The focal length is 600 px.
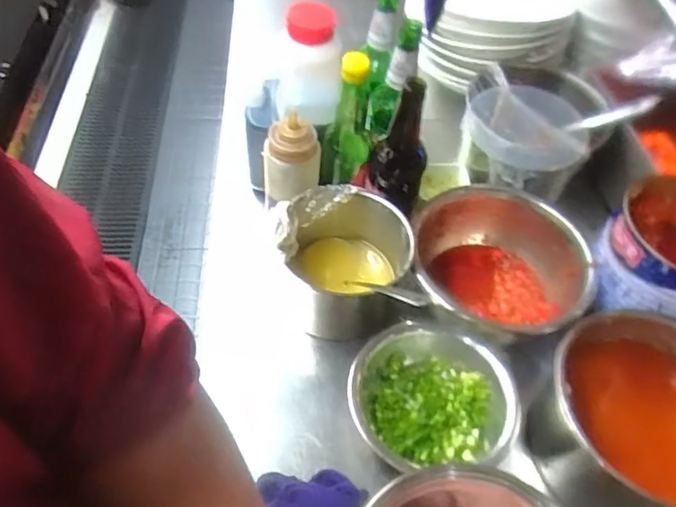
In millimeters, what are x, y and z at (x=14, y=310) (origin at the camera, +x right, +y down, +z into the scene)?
(-127, 22, 236)

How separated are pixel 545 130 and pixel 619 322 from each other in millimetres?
287

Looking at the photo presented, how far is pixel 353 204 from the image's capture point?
713 mm

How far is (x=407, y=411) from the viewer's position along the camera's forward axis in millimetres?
655

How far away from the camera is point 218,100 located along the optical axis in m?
2.296

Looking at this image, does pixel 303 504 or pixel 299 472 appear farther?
pixel 299 472

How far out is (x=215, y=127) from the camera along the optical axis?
2134 millimetres

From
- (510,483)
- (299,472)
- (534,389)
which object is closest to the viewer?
(510,483)

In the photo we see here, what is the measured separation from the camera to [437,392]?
0.664 metres

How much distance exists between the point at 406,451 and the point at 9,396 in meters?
0.438

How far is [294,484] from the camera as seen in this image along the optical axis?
0.565m

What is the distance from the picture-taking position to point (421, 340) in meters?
0.675

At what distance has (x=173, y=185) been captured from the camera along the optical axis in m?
2.007

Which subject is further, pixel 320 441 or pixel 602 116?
pixel 602 116

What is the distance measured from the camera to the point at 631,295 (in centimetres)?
65.4

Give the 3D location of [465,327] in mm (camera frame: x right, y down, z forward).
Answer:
(141, 82, 666)

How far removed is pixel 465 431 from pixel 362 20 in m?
0.767

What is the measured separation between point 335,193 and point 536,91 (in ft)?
1.062

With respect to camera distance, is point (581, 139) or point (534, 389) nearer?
point (534, 389)

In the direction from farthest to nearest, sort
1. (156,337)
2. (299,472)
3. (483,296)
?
(483,296)
(299,472)
(156,337)

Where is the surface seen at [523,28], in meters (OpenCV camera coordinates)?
(0.260, -0.316, 0.843)

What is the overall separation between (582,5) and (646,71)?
0.161 meters

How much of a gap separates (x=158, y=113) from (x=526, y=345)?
1.853 m
